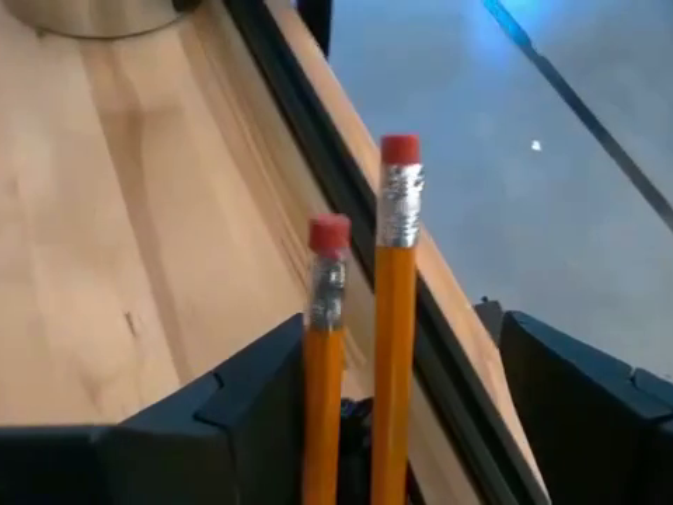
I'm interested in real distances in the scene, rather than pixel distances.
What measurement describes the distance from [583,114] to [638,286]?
65.9cm

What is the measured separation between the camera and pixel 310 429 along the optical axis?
8.6 centimetres

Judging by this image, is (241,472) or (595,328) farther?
(595,328)

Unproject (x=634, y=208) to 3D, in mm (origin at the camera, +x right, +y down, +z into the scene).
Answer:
(943, -140, 1368)

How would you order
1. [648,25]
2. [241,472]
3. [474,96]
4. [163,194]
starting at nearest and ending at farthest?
[241,472]
[163,194]
[474,96]
[648,25]

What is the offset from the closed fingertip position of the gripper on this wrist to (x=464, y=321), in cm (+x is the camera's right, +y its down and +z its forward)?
(4.1, 1.3, 10.1)

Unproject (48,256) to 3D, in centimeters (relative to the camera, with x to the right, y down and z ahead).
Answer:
(-13.1, 0.2, 21.8)

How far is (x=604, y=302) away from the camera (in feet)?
3.945

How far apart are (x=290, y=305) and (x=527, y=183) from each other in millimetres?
1325

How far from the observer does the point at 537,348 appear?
3.37 inches

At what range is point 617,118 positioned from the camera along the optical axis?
1.551 meters

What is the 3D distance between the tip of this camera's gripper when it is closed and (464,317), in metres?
0.111

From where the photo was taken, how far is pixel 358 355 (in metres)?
0.206

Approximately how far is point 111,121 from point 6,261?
9.0 cm

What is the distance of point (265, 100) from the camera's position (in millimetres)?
278

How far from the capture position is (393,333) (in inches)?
3.36

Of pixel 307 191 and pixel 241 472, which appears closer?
pixel 241 472

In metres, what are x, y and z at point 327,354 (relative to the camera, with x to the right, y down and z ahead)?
(-0.001, 0.019, 0.084)

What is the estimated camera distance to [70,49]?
27.9cm

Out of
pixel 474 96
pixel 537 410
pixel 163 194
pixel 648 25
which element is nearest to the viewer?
pixel 537 410

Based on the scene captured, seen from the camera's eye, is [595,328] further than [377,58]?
No

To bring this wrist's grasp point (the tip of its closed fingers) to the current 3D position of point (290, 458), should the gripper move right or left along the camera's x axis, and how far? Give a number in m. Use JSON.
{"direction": "left", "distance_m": 0.028}

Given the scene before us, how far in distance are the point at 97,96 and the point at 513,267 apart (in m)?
1.151

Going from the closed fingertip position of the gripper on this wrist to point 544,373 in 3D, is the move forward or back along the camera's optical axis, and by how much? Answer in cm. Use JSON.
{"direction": "back", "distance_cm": 2.5}

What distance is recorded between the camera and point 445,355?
0.197 metres

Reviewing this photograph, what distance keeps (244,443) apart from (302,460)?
0.098 feet
